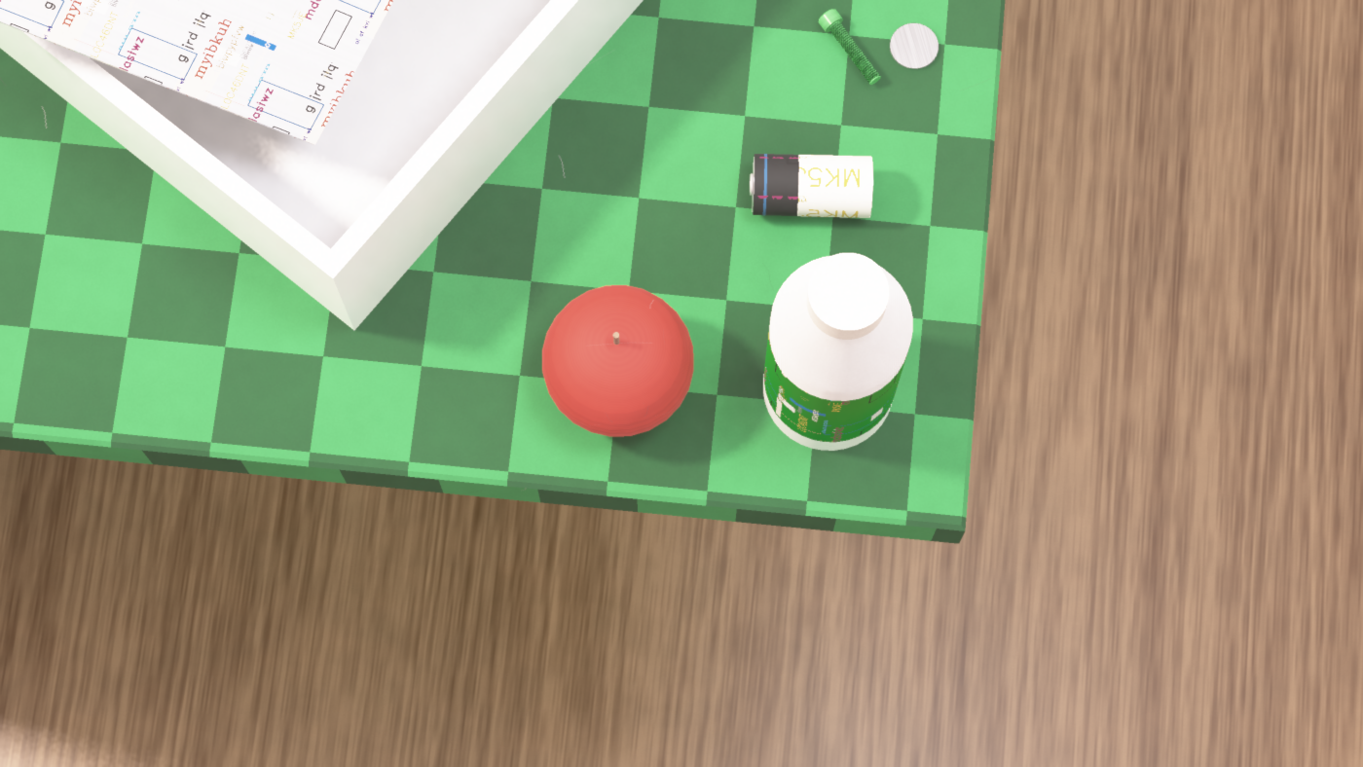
Taking depth into account, the bottle near x=835, y=350 and the bolt near x=848, y=44 are 200 mm apart.
The battery near x=812, y=185 sits 1149 mm from the camera.
The scene depth at the coin near x=913, y=46 is 1190 mm.
